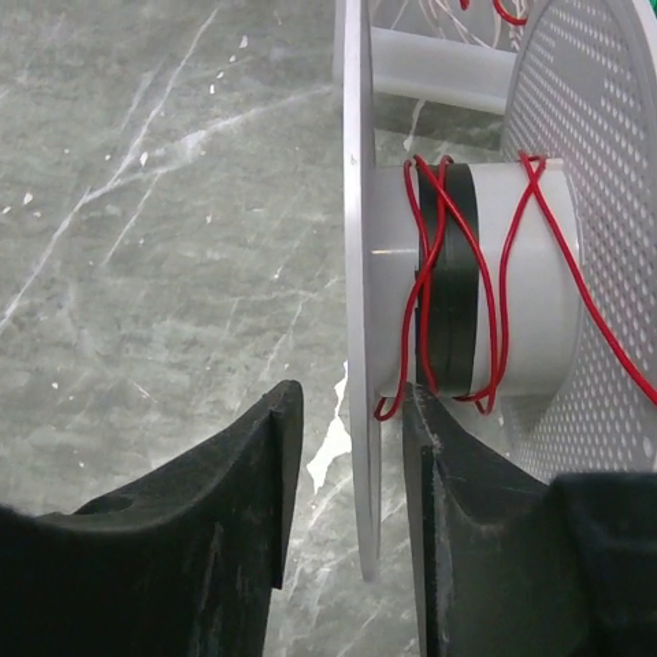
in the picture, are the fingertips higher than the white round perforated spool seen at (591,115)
No.
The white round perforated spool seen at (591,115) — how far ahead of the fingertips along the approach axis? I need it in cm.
The axial distance from the jaws to the white round perforated spool seen at (591,115) is 5.8 cm.
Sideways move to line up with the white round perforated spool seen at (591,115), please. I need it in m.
With respect to the gripper tips, the lateral displacement of the white round perforated spool seen at (591,115) is 0.061 m right.
